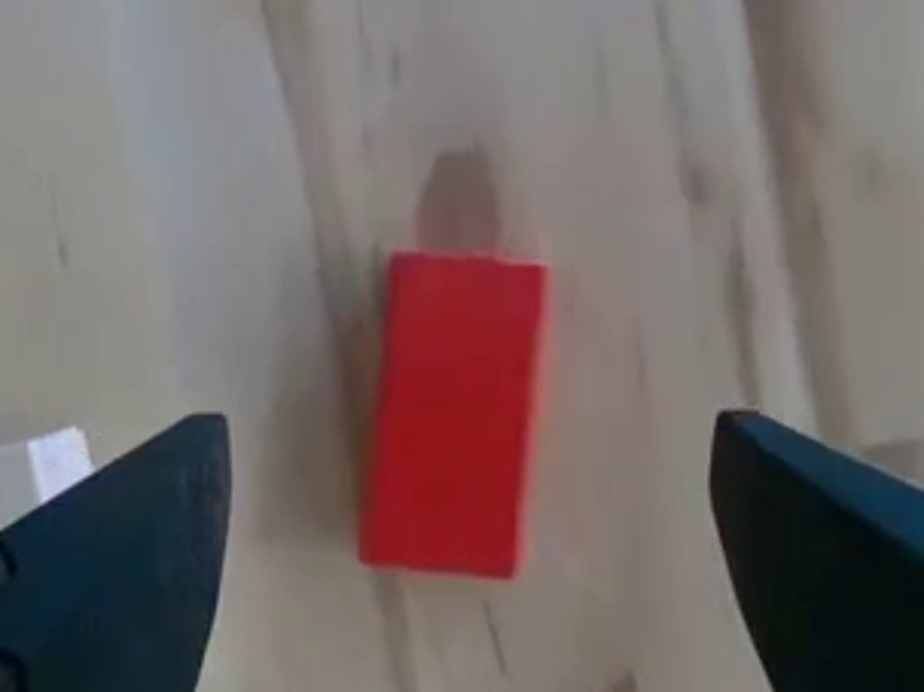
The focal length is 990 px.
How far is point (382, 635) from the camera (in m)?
0.200
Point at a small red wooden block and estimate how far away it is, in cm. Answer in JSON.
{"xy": [452, 410], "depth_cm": 19.0}
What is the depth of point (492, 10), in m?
0.205
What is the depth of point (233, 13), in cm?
20.4
